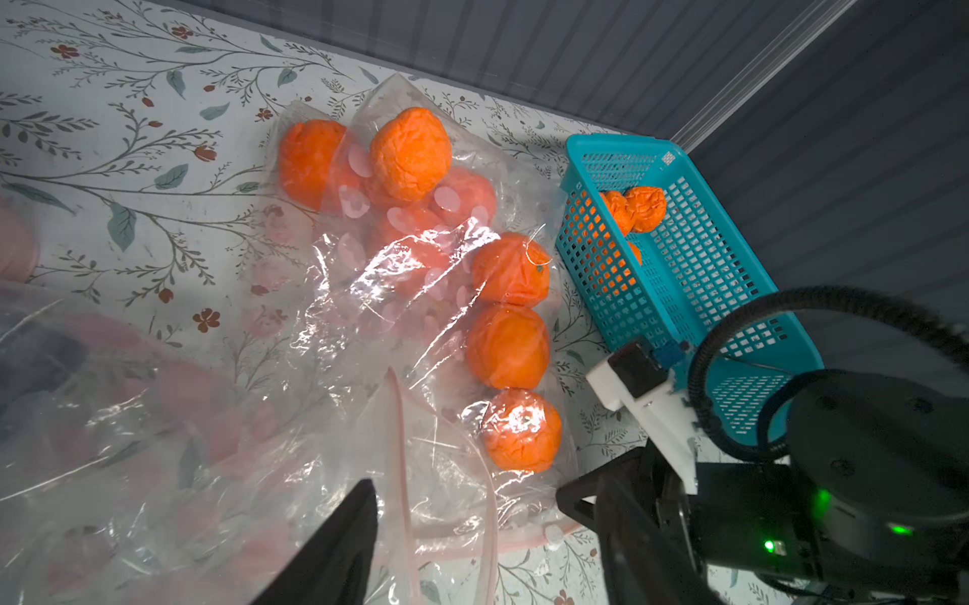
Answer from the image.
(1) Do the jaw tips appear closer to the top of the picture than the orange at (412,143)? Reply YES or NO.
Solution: NO.
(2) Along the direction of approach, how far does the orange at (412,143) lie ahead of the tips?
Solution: 0.207 meters.
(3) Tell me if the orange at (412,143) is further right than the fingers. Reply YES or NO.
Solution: NO.
